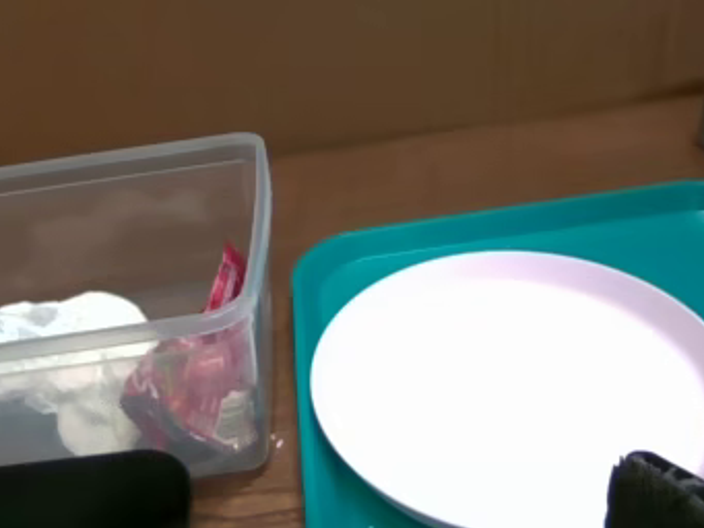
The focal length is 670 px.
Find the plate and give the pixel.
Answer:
(517, 392)

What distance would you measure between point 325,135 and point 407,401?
343mm

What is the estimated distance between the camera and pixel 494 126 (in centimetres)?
61.2

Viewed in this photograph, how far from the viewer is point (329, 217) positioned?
50.4 centimetres

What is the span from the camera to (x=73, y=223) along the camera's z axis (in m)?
0.407

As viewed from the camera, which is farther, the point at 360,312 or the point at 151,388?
the point at 360,312

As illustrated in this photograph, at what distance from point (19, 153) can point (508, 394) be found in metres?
0.510

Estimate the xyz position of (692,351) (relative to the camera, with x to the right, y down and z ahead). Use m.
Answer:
(0.154, 0.040, 0.321)

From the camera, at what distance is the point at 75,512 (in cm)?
27.0

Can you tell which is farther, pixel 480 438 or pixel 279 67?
pixel 279 67

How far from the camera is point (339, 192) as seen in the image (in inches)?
21.20

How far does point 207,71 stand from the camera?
1.874 feet

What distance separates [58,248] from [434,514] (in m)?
0.289

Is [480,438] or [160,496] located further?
[480,438]

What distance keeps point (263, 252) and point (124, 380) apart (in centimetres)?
7.8

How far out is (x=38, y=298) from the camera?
0.432m

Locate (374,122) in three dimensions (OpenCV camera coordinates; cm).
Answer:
(1.9, -12.8, 60.8)

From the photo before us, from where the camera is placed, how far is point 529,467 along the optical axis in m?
0.290
